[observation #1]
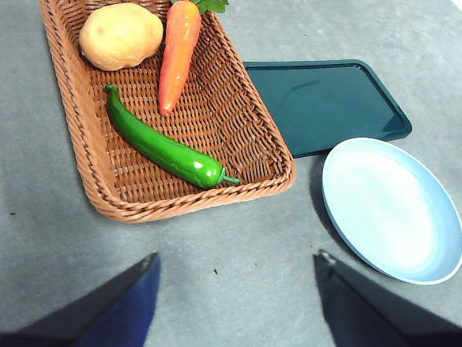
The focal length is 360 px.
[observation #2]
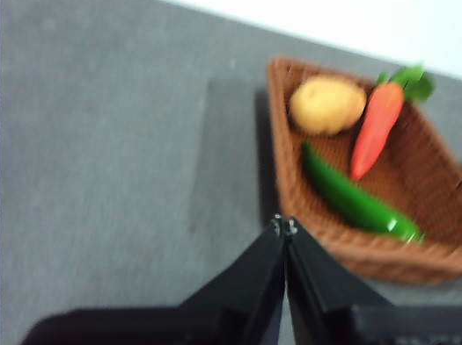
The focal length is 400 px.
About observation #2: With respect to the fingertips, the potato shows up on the right side of the frame.
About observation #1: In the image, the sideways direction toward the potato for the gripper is left.
